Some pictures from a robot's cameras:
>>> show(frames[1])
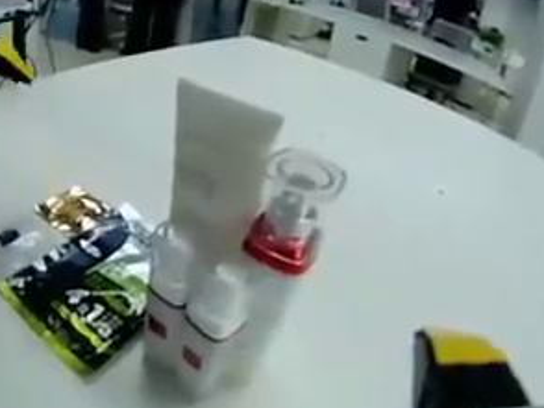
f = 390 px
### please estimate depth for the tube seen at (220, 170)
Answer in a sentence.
The camera is 20 cm from the tube seen at (220, 170).

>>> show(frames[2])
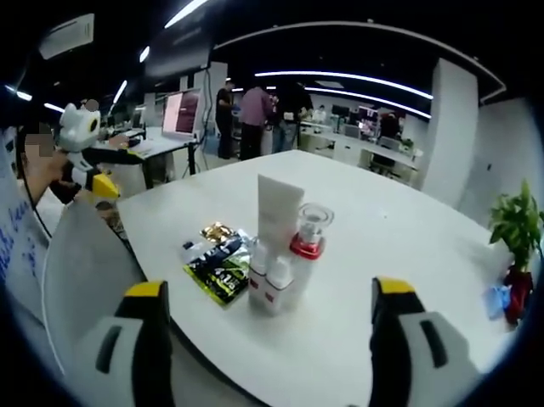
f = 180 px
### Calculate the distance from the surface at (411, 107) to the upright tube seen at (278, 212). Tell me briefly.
approx 535 cm

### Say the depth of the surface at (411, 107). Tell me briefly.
312 cm from the camera.

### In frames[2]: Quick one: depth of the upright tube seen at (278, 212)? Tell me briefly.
20 cm, roughly.

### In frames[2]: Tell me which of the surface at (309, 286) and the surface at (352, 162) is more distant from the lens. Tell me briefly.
The surface at (352, 162), by depth.

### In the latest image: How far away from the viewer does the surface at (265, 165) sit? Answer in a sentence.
It's roughly 84 cm from the lens.

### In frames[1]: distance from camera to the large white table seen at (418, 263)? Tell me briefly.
About 42 cm.

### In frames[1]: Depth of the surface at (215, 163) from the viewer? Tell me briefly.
Roughly 20 cm.

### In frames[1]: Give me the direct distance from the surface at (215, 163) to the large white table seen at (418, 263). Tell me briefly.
31 cm or so.

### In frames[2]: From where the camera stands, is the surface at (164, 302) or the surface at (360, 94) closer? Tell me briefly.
Should be the surface at (164, 302).

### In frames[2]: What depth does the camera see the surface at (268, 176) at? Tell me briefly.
Close to 73 cm.

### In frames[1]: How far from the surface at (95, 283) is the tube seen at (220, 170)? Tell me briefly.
17 cm

